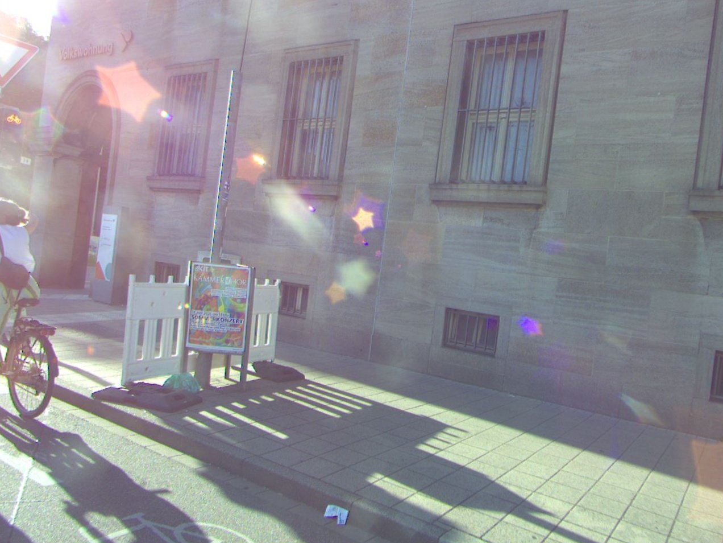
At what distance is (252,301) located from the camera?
5.95 metres

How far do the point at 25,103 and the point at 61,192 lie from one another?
105ft

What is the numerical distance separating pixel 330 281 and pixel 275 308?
189 cm

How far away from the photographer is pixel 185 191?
442 inches

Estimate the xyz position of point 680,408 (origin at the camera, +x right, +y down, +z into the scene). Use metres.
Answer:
(3.50, 1.45, 5.79)

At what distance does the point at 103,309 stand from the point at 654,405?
9989 millimetres

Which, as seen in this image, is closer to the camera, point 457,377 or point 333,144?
point 457,377

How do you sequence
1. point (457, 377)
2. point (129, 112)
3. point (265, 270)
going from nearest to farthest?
point (457, 377) → point (265, 270) → point (129, 112)

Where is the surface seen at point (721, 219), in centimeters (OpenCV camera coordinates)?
(390, -54, 573)

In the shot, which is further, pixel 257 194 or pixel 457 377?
pixel 257 194

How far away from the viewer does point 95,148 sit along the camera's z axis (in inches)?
607

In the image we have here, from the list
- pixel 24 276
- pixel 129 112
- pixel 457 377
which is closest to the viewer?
pixel 24 276

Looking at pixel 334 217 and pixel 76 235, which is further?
pixel 76 235

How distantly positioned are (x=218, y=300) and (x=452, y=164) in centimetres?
366

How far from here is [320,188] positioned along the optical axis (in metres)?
9.07

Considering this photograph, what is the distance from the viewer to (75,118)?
1466cm

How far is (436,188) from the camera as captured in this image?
7776 millimetres

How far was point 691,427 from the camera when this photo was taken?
573 centimetres

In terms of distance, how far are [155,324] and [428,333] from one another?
12.0 ft

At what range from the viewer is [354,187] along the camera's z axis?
8797mm

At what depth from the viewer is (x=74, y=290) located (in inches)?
592

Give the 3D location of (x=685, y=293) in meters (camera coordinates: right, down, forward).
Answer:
(3.59, 0.24, 5.87)

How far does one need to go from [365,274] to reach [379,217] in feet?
2.82
